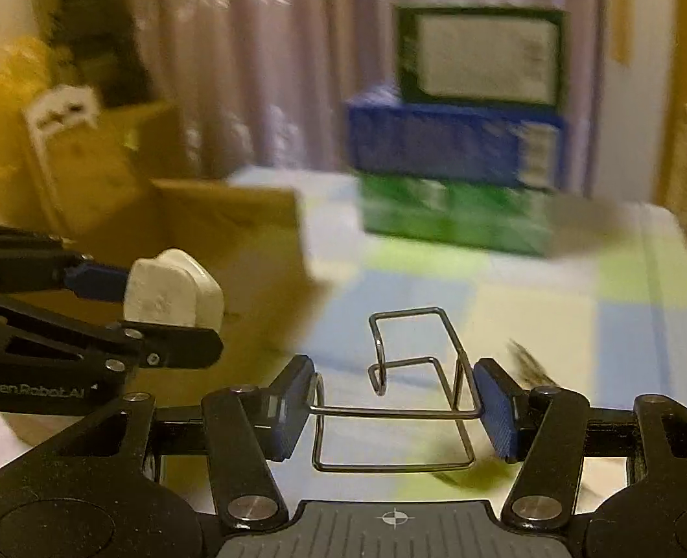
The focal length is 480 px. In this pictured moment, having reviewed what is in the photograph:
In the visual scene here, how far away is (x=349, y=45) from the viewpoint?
1.47 m

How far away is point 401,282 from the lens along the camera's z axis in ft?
1.92

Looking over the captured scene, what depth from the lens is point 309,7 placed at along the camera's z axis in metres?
1.51

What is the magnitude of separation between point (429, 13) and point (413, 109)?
0.12 metres

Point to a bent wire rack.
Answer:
(396, 413)

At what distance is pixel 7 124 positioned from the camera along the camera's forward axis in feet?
4.20

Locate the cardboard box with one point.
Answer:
(240, 231)

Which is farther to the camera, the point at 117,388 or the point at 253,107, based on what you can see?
the point at 253,107

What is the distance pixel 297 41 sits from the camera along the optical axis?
5.240ft

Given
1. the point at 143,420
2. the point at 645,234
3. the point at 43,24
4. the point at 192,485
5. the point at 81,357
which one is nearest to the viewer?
the point at 143,420

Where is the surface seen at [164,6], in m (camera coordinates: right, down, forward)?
(-0.783, -1.122, 1.707)

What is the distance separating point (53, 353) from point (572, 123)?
1594 millimetres

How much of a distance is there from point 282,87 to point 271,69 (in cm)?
8.3

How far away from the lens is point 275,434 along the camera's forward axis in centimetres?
9.9

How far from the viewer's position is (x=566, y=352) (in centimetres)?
44.7

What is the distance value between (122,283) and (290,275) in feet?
1.03

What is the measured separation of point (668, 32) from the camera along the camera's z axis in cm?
54.0

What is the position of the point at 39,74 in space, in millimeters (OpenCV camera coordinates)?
(-1087, -684, 1340)
